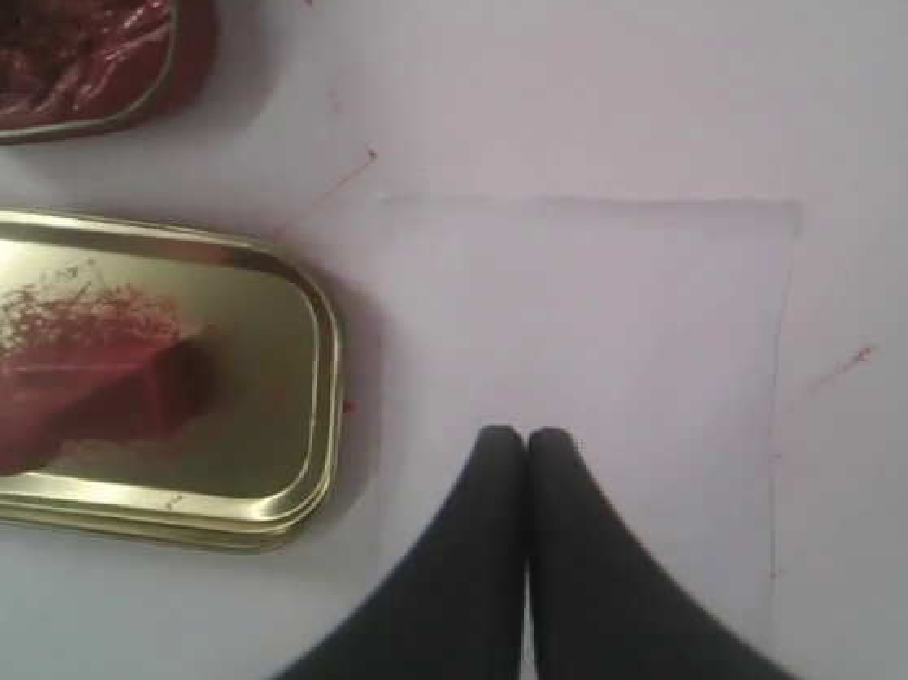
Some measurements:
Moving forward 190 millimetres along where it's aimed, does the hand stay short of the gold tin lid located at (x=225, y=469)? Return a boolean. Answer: False
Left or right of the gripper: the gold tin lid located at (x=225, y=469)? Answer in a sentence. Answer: To bring the tool in line with the gold tin lid located at (x=225, y=469), nudge it left.
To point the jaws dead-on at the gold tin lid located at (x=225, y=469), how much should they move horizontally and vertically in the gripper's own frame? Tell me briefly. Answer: It's 77 millimetres left and 45 millimetres down.
